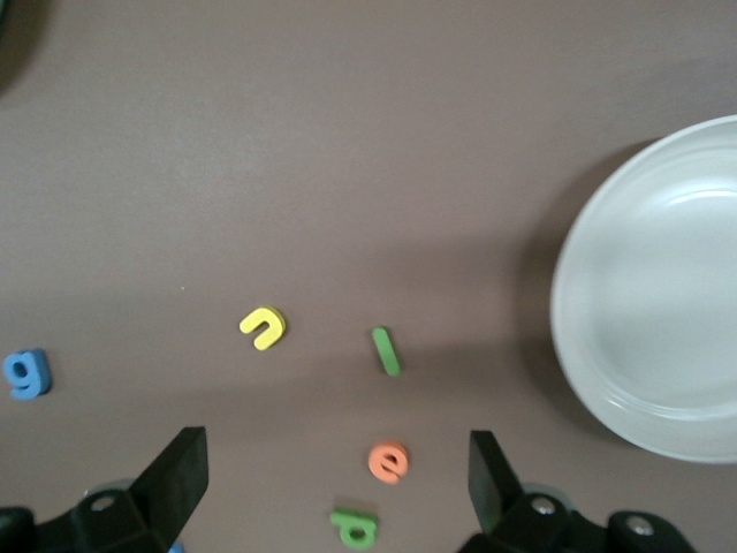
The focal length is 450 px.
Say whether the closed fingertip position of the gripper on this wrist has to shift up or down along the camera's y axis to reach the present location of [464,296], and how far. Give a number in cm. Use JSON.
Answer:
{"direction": "up", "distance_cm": 4.8}

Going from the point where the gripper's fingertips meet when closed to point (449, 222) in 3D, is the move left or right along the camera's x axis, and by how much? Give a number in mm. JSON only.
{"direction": "right", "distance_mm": 59}

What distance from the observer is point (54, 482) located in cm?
32.1

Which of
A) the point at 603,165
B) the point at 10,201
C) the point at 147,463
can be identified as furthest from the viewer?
the point at 147,463

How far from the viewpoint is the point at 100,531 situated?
0.09m

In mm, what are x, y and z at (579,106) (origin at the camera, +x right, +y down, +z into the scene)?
(121, -100, 257)

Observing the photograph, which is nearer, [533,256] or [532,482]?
[533,256]

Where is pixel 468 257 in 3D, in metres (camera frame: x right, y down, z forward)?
(0.060, -0.013, 0.275)

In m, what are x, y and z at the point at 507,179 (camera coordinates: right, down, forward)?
(0.081, -0.059, 0.266)

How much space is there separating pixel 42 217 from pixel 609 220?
0.35 m

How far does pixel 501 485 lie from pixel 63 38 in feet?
1.09

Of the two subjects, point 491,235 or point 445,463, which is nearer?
point 491,235

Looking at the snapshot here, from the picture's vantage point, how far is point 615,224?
0.847ft

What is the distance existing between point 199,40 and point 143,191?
0.10 metres

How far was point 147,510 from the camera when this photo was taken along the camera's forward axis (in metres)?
0.11

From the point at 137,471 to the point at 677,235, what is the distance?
388 millimetres

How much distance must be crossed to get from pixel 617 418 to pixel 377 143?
8.68 inches

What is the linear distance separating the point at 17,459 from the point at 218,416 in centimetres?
15.5

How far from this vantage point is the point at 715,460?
262 millimetres

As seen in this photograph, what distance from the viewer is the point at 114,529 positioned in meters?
0.09

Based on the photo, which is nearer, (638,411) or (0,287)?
(638,411)

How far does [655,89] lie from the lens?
0.830 feet

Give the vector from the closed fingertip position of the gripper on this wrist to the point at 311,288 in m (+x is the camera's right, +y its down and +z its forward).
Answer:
(-0.027, -0.053, 0.121)

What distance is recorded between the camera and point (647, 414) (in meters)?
0.28

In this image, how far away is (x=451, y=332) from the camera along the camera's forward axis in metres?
0.28

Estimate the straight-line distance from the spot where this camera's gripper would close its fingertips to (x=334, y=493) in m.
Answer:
0.17

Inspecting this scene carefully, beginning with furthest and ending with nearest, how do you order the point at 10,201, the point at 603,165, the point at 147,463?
the point at 147,463 → the point at 10,201 → the point at 603,165
